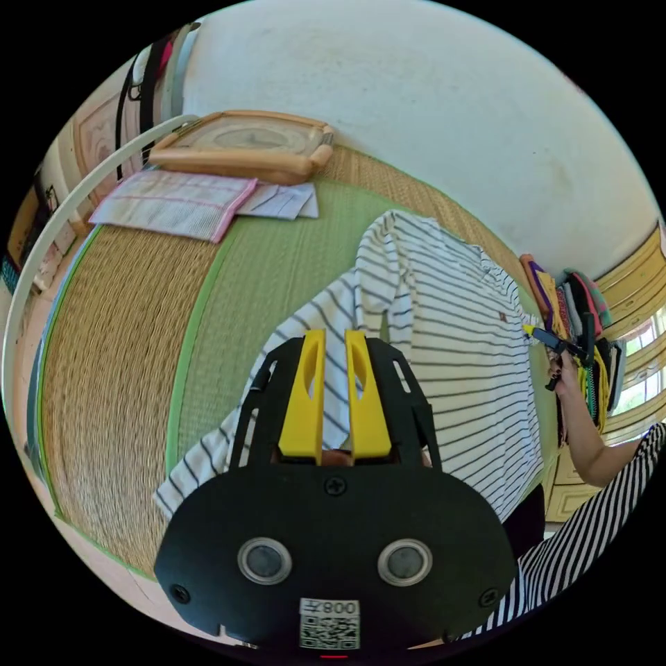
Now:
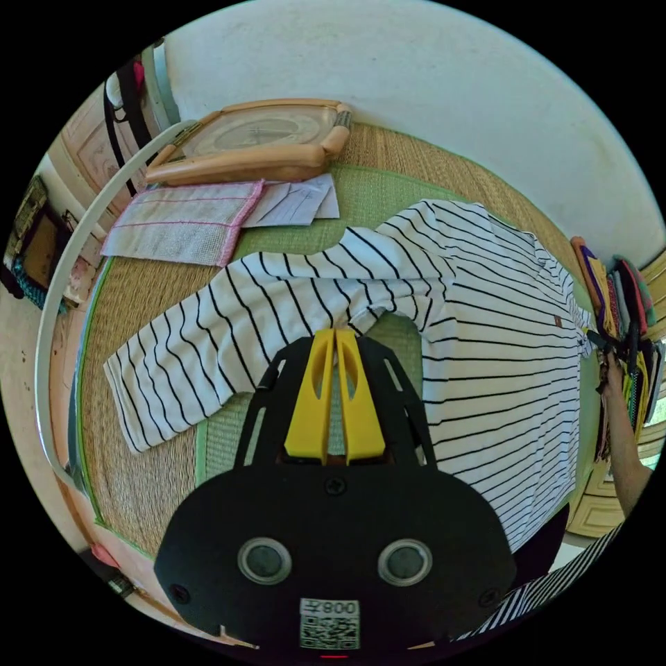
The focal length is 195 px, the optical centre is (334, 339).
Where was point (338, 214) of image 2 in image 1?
[317, 214]
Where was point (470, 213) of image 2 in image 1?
[425, 225]
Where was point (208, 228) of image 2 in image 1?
[206, 208]
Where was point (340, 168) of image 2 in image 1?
[320, 181]
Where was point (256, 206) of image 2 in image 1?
[248, 199]
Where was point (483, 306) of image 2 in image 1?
[435, 300]
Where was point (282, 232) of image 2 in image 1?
[269, 223]
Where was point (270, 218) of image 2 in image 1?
[260, 210]
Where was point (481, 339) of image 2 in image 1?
[433, 320]
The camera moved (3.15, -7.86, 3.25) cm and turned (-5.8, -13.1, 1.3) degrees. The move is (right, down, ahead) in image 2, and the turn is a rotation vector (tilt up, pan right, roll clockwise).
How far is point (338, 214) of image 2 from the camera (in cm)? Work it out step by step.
In image 1: (317, 214)
Lens distortion: too large to triangulate
Estimated depth ≈ 30.4 cm
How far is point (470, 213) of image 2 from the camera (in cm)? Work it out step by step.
In image 1: (425, 225)
Lens distortion: too large to triangulate
Estimated depth ≈ 33.4 cm
